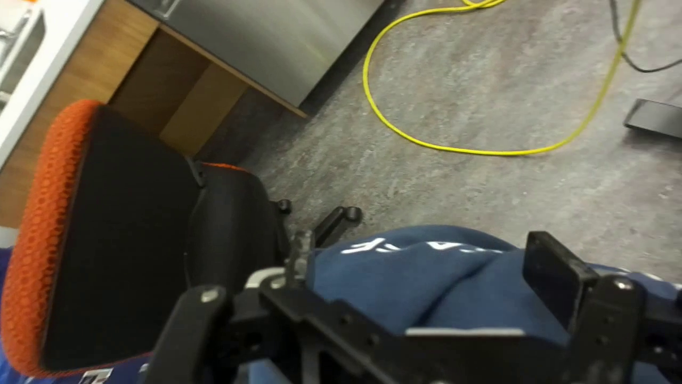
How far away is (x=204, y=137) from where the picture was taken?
180.7 cm

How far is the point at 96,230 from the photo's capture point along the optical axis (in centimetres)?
63.7

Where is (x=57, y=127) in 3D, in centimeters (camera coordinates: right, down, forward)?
(-46.3, -10.6, 63.6)

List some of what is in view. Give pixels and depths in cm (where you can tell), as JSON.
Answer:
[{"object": "orange-backed chair", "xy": [48, 240], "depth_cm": 57.8}, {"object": "hoodie", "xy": [394, 288]}]

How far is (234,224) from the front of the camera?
86.3cm

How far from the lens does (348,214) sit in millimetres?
1236

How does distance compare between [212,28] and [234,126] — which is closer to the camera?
[212,28]

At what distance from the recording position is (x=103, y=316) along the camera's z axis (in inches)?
25.62

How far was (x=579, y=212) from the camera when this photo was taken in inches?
36.72

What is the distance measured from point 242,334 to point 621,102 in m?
1.11

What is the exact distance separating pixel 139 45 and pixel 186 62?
1.363ft

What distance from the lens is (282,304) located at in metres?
0.10

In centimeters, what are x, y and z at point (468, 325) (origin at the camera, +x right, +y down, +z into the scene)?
(5.2, 5.5, 16.3)

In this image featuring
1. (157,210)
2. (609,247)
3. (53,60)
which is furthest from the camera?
(53,60)

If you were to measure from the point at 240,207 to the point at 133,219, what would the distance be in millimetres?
239

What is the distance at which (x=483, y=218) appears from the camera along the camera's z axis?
1058mm

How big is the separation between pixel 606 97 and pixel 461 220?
1.514 feet
